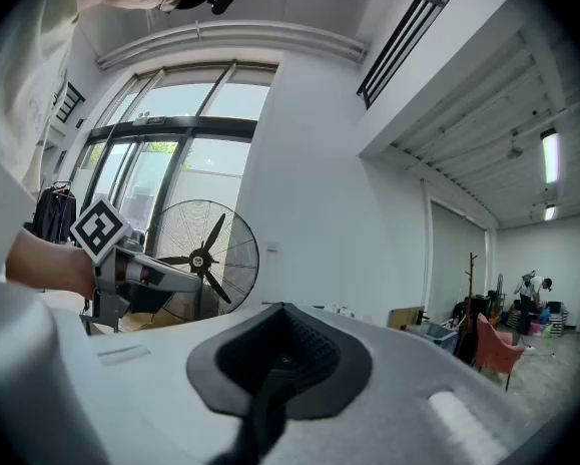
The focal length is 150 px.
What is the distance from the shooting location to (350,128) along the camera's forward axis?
1503mm

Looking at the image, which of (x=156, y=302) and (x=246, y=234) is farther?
(x=246, y=234)

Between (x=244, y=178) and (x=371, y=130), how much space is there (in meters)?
1.315

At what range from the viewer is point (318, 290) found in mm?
1241

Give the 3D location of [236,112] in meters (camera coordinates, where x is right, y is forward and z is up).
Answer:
(-0.661, 1.558, 1.528)

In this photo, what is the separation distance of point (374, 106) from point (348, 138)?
17.34 inches

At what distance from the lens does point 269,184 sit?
1.274 meters

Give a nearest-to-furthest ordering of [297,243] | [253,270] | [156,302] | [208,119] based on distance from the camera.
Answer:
[156,302] → [253,270] → [297,243] → [208,119]

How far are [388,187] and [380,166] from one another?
0.259 metres

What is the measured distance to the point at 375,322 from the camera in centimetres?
129.3

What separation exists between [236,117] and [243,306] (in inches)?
82.30

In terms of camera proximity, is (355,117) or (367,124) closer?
(367,124)

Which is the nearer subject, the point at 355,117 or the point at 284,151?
the point at 284,151

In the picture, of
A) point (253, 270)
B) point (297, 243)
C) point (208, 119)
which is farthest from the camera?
point (208, 119)

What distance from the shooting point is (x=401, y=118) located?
89.6cm

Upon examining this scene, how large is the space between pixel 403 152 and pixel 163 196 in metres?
2.855

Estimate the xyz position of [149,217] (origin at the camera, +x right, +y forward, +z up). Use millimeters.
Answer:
(-1555, 1299, 161)

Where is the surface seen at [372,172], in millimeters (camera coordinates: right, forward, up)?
(898, 1480, 646)

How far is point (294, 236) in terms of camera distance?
126.2cm

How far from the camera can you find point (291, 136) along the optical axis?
1361mm

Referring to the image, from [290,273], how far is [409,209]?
1569 mm

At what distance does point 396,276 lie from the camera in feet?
4.576

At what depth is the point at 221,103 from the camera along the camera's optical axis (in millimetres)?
1552
